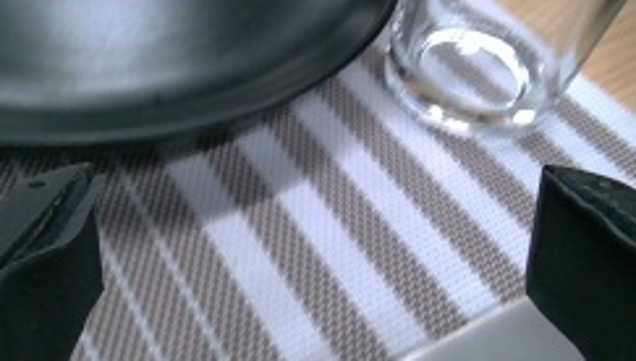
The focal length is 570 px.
Need depth of the spot at pixel (121, 291) from the camera.
Answer:
136 millimeters
what is distance of the spot at pixel (74, 286) to the camera
Answer:
79 millimeters
Is the spot at pixel (616, 142) farther from the camera than the spot at pixel (98, 333)?
Answer:
yes
Is the spot at pixel (286, 58) nearer than 90 millimeters to the camera or not?
Answer:
no
Compute the depth of the spot at pixel (480, 197) in camera coordinates.
Answer:
172 millimeters
Work out how far the spot at pixel (155, 37) is from the camera's viewpoint.
Answer:
190 millimeters
